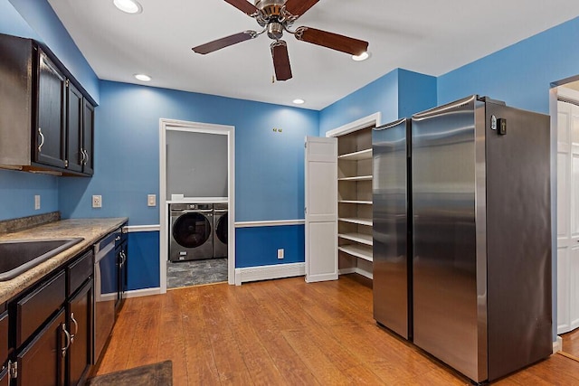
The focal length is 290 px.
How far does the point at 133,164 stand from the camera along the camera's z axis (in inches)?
132

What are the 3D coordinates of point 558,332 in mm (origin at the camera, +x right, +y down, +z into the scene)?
(2222, 1150, 2414)

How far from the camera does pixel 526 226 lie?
197cm

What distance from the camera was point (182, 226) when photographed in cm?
486

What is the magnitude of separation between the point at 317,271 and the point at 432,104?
2421 millimetres

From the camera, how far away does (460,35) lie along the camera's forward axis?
2314 millimetres

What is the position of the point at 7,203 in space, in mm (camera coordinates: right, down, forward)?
(-1928, 74, 2000)

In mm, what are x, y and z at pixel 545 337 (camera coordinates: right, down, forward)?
(1830, 1033, 2086)

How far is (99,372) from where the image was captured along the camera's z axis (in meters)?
1.94

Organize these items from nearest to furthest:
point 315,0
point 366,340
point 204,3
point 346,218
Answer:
point 315,0
point 204,3
point 366,340
point 346,218

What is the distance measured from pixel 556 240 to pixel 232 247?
322 centimetres

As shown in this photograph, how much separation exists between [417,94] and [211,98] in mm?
2431

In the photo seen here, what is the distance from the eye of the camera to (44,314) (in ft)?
3.96

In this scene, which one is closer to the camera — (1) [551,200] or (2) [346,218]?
(1) [551,200]

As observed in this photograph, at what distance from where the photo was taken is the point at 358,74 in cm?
308

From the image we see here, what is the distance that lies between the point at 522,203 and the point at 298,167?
8.82 ft

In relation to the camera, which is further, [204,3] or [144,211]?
[144,211]

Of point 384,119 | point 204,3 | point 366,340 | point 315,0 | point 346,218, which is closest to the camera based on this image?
point 315,0

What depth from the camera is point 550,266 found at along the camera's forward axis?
6.95 ft

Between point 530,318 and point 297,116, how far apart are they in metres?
3.35

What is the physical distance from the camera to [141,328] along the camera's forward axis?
8.42 feet

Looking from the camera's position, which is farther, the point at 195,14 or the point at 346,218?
the point at 346,218

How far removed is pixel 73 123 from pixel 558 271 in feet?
13.7
